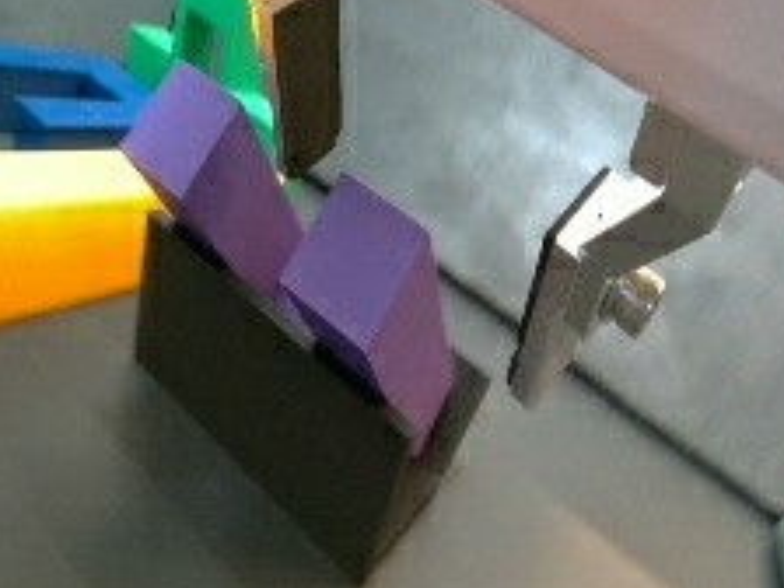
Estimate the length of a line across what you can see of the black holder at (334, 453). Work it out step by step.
Physical size ≈ 12.8 cm
Edges: (137, 339), (436, 483)
Size in pixels = √((436 - 137)² + (483 - 339)²) = 332 px
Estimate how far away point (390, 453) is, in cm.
16.6
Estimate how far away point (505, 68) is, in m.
0.445
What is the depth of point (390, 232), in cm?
14.5
